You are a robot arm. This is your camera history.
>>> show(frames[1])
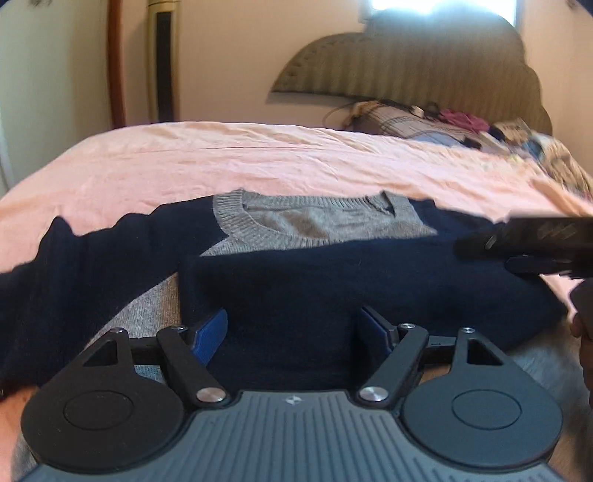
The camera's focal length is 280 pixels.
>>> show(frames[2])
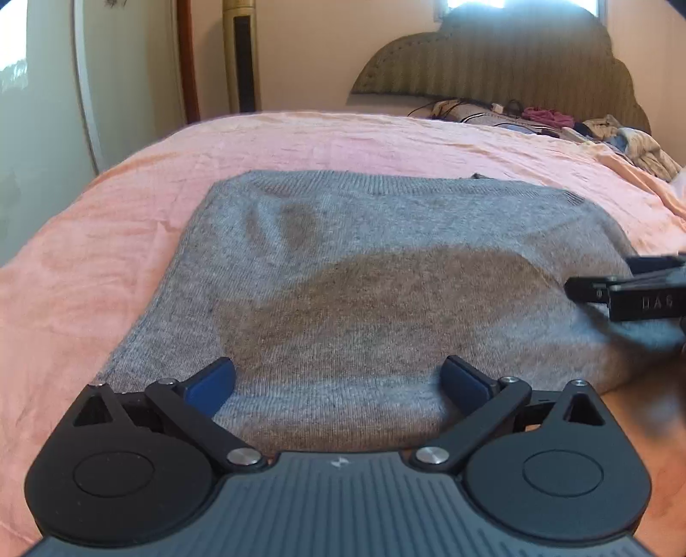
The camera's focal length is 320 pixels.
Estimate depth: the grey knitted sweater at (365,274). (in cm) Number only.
17.1
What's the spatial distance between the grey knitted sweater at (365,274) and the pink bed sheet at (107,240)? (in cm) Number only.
23.5
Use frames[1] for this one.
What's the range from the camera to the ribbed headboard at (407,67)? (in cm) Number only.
101.5
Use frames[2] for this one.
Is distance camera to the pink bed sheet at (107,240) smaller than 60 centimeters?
Yes
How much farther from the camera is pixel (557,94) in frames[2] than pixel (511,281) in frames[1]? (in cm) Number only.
98.9
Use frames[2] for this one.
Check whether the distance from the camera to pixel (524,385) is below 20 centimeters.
Yes
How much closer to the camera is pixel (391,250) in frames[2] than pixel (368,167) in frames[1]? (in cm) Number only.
13.2
